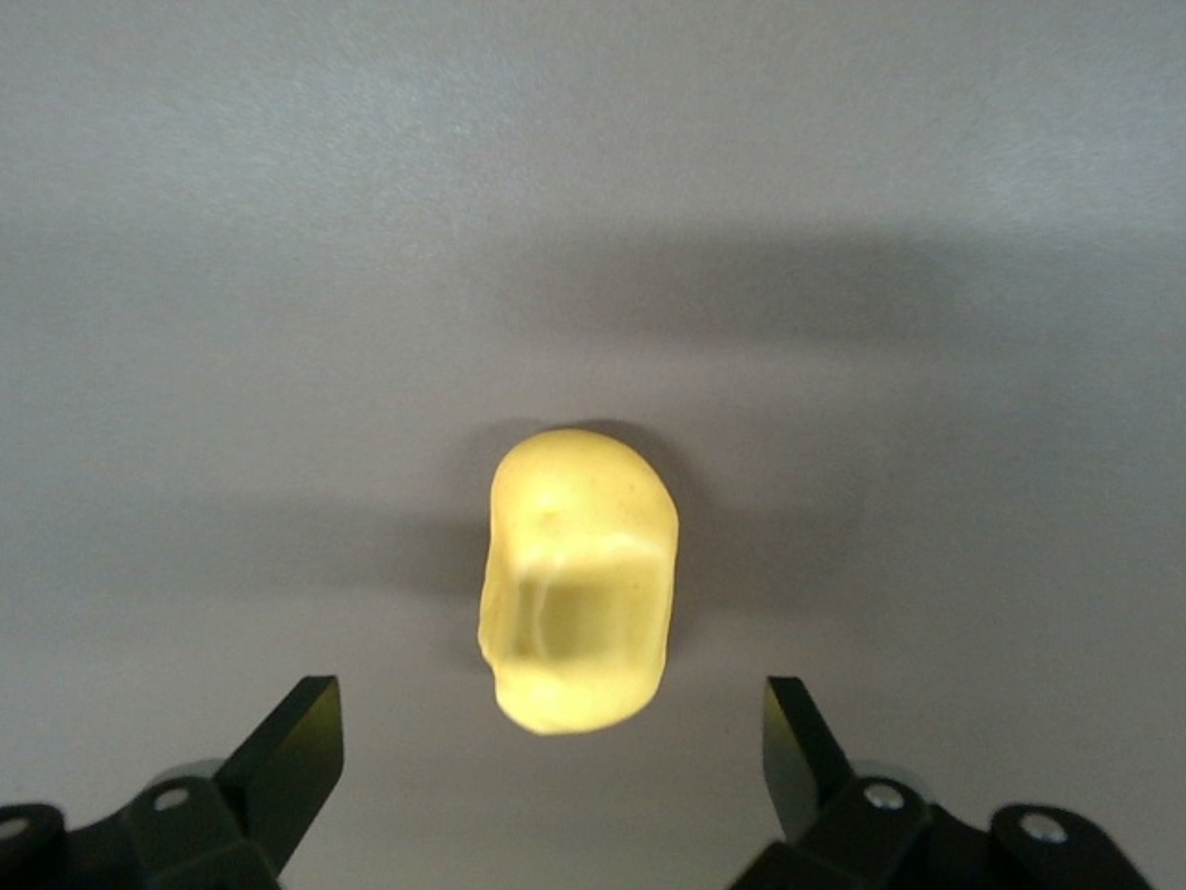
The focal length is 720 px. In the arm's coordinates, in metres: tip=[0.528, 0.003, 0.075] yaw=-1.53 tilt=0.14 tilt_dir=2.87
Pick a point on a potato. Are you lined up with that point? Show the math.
Potato: pixel (577, 577)
Spot straight below the gripper: (560, 685)
Gap right in the image: about 0.005 m
Gap up in the image: about 0.029 m
Image right, in the arm's axes = (cos(yaw), sin(yaw)) = (cos(-1.53), sin(-1.53)) = (0.041, -0.999)
Image up, in the arm's axes = (-sin(yaw), cos(yaw)) = (0.999, 0.041)
Move = gap right * image right + gap up * image up = 0.005 * (0.041, -0.999) + 0.029 * (0.999, 0.041) = (0.029, -0.004) m
Goal = tip + move = (0.528, 0.003) + (0.029, -0.004) = (0.557, -0.001) m
Length of the move = sqrt(0.029^2 + (-0.004)^2) = 0.029 m
Lined up (within 0.02 m)? 0.029 >= 0.02, so no
